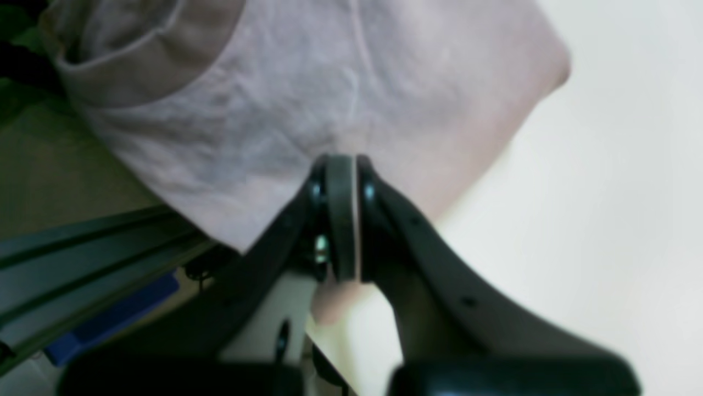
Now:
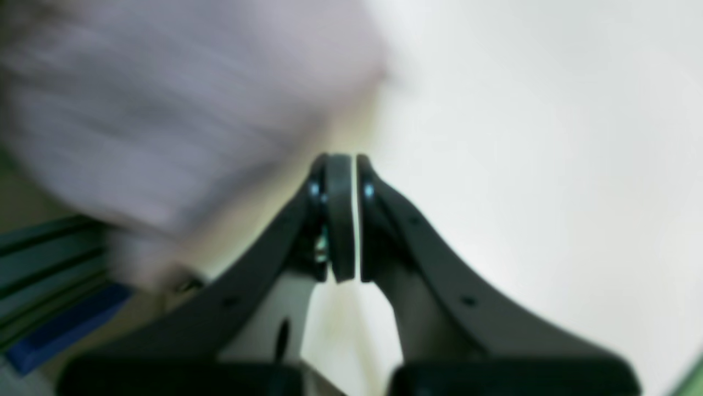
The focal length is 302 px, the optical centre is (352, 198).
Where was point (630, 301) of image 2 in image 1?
[691, 380]
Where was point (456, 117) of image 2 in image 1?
[540, 171]
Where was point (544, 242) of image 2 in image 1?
[612, 308]
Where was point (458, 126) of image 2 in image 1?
[541, 180]
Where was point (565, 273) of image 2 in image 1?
[629, 343]
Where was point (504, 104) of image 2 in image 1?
[591, 164]
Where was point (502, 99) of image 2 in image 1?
[590, 159]
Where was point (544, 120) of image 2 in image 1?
[630, 185]
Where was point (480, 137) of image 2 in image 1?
[562, 194]
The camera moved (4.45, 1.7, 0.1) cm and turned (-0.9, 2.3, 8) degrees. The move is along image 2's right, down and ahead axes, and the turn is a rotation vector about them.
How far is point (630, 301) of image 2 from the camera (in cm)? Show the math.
In image 1: (691, 380)
Lens distortion: too large to triangulate
Depth by eye ≈ 22.3 cm
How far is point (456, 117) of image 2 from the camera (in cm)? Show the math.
In image 1: (540, 171)
Lens distortion: small
Without the rotation = (540, 171) rotated by (0.9, -2.3, -8) degrees = (518, 142)
Parallax in x = 518 − 456 = 62 px
Pixels from centre = 518 − 352 = 166 px
Depth = (focal length × move right − pixels from centre × move ahead) / parallax = (302 × 4.45 − 166 × 0.1) / 62 = (1343.9 − 16.6) / 62 = 1327.3 / 62 = 21.4 cm
